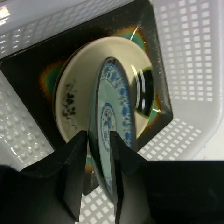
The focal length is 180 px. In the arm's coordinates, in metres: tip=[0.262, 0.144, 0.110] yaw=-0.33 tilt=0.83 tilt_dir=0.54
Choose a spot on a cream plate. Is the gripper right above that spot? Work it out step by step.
Cream plate: pixel (75, 93)
Going straight down, the gripper lands at: (97, 134)
Error right in the image ≈ 0.011 m (measured in the arm's xy plane; from this camera angle, the point appears left of the landing spot)
Error up in the image ≈ 0.025 m
Image right, in the arm's axes = (cos(yaw), sin(yaw)) = (cos(-0.33), sin(-0.33)) = (0.946, -0.324)
Image up, in the arm's axes = (-sin(yaw), cos(yaw)) = (0.324, 0.946)
Move = error right × image right + error up × image up = 0.011 × (0.946, -0.324) + 0.025 × (0.324, 0.946) = (0.019, 0.020) m
Goal = tip + move = (0.262, 0.144) + (0.019, 0.020) = (0.281, 0.164) m
Length of the move = √(0.019² + 0.020²) = 0.028 m
Lined up (within 0.02 m)? 0.028 ≥ 0.02, so no
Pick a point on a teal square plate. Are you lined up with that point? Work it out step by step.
Teal square plate: pixel (24, 70)
Going straight down, the gripper lands at: (97, 134)
Error right in the image ≈ -0.035 m
Error up in the image ≈ 0.050 m
Image right, in the arm's axes = (cos(yaw), sin(yaw)) = (cos(-0.33), sin(-0.33)) = (0.946, -0.324)
Image up, in the arm's axes = (-sin(yaw), cos(yaw)) = (0.324, 0.946)
Move = error right × image right + error up × image up = -0.035 × (0.946, -0.324) + 0.050 × (0.324, 0.946) = (-0.017, 0.059) m
Goal = tip + move = (0.262, 0.144) + (-0.017, 0.059) = (0.245, 0.203) m
Length of the move = √((-0.017)² + 0.059²) = 0.061 m
Lined up (within 0.02 m)? 0.061 ≥ 0.02, so no
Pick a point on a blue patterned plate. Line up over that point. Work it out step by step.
Blue patterned plate: pixel (115, 107)
Going straight down, the gripper lands at: (97, 134)
Error right in the image ≈ 0.052 m
Error up in the image ≈ 0.006 m
Image right, in the arm's axes = (cos(yaw), sin(yaw)) = (cos(-0.33), sin(-0.33)) = (0.946, -0.324)
Image up, in the arm's axes = (-sin(yaw), cos(yaw)) = (0.324, 0.946)
Move = error right × image right + error up × image up = 0.052 × (0.946, -0.324) + 0.006 × (0.324, 0.946) = (0.051, -0.011) m
Goal = tip + move = (0.262, 0.144) + (0.051, -0.011) = (0.313, 0.133) m
Length of the move = √(0.051² + (-0.011)²) = 0.052 m
Lined up to begin with (within 0.02 m)? 0.052 ≥ 0.02, so no
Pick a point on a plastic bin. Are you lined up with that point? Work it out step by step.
Plastic bin: pixel (187, 46)
Going straight down, the gripper lands at: (97, 134)
Error right in the image ≈ 0.193 m
Error up in the image ≈ 0.077 m
Image right, in the arm's axes = (cos(yaw), sin(yaw)) = (cos(-0.33), sin(-0.33)) = (0.946, -0.324)
Image up, in the arm's axes = (-sin(yaw), cos(yaw)) = (0.324, 0.946)
Move = error right × image right + error up × image up = 0.193 × (0.946, -0.324) + 0.077 × (0.324, 0.946) = (0.208, 0.010) m
Goal = tip + move = (0.262, 0.144) + (0.208, 0.010) = (0.470, 0.154) m
Length of the move = √(0.208² + 0.010²) = 0.208 m
Lined up (within 0.02 m)? 0.208 ≥ 0.02, so no
